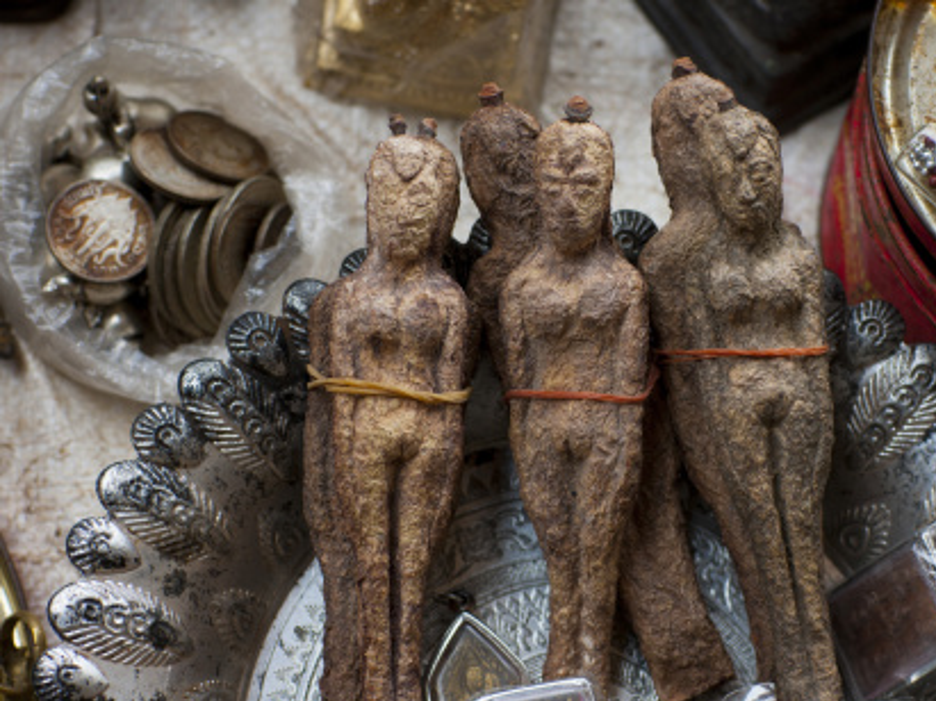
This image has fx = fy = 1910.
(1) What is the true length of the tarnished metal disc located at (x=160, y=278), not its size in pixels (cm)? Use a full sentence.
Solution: A ruler laid along the tarnished metal disc located at (x=160, y=278) would read about 3.6 cm.
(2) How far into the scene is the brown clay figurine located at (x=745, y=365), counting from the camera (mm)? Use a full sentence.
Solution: Along the camera's viewing axis, the brown clay figurine located at (x=745, y=365) is 436 mm out.
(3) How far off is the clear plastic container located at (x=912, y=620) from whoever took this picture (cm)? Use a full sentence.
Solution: From where the picture was taken, the clear plastic container located at (x=912, y=620) is about 44.3 cm away.
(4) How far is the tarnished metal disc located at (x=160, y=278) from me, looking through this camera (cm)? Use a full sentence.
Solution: From the viewpoint of this photo, the tarnished metal disc located at (x=160, y=278) is 51.1 cm away.
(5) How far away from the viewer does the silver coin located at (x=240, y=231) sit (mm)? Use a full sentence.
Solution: From where the picture was taken, the silver coin located at (x=240, y=231) is about 516 mm away.
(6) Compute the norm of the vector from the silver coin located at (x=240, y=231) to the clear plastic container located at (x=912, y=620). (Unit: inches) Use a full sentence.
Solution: Going straight from the silver coin located at (x=240, y=231) to the clear plastic container located at (x=912, y=620) covers 8.2 in.
